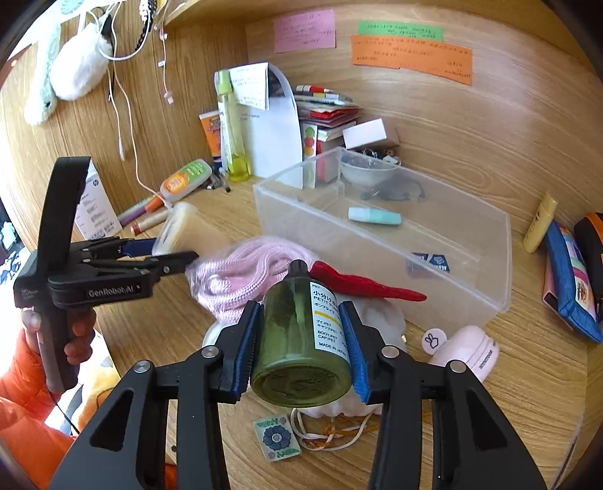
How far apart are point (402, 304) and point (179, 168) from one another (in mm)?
458

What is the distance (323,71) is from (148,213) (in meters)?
0.422

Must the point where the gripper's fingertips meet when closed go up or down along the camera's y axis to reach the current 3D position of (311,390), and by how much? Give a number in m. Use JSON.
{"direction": "down", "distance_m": 0.022}

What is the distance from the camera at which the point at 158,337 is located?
0.189 meters

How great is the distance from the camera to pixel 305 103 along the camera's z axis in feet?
1.001

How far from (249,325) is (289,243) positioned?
13.2 cm

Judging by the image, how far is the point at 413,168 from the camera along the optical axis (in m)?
0.355

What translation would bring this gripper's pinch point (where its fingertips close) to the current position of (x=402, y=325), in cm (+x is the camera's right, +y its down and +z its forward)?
(8.0, 2.1, 3.2)

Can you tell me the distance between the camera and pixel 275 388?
0.084m

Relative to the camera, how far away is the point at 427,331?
148mm

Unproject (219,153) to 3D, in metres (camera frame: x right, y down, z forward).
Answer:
(-0.166, -0.207, 0.448)

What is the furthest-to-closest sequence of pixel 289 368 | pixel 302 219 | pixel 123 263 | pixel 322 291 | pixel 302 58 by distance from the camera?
pixel 302 58
pixel 302 219
pixel 123 263
pixel 322 291
pixel 289 368

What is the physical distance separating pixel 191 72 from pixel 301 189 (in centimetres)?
34.8

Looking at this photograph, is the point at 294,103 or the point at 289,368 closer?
the point at 289,368

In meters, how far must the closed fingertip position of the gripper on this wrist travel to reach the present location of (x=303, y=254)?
0.093

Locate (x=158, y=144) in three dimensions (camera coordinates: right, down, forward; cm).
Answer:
(-26.5, -20.0, 35.1)

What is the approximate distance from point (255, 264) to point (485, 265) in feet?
0.905

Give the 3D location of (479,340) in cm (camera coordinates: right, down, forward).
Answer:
(11.9, 5.9, 10.9)

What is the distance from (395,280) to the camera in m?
0.175

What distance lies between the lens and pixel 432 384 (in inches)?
2.38

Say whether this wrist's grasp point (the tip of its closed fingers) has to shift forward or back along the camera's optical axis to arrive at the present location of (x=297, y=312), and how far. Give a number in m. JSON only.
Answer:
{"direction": "back", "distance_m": 0.035}

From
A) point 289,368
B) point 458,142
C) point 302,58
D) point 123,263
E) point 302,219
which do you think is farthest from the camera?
point 302,58

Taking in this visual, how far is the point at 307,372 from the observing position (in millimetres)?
80

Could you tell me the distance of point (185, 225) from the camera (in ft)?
0.604

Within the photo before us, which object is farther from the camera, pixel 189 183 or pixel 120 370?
pixel 189 183

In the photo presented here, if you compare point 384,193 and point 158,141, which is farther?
point 158,141

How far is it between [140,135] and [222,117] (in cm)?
15.8
